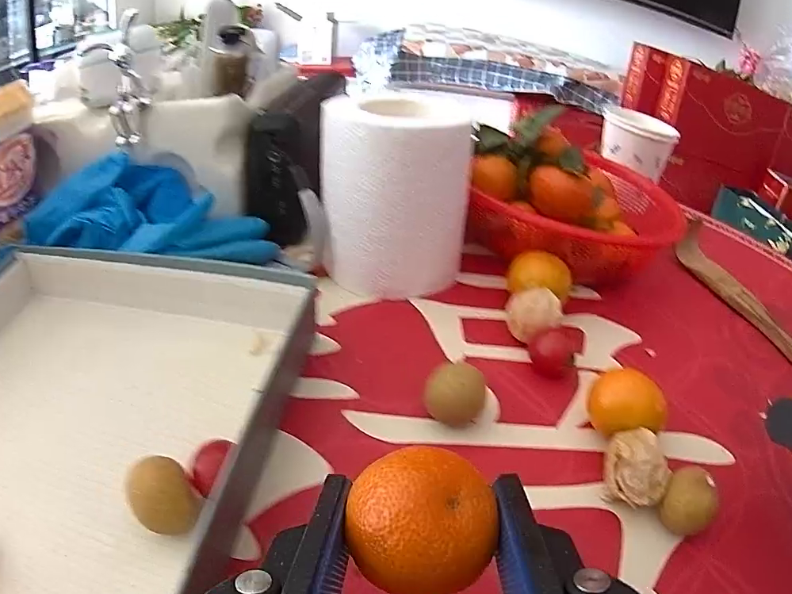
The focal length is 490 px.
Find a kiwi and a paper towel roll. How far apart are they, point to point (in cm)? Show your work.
Kiwi: at (165, 503), depth ≈ 14.2 cm
Paper towel roll: at (394, 153), depth ≈ 21.0 cm
Difference across the image ≈ 16.2 cm
Depth difference = 21.0 − 14.2 = 6.8 cm
Straight-line distance = √(difference across the image² + depth difference²) = √(16.2² + 6.8²) = 17.6 cm
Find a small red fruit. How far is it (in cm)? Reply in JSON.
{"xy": [204, 464], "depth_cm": 15.7}
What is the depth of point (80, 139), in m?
0.233
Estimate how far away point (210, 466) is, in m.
0.157
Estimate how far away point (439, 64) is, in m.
1.297
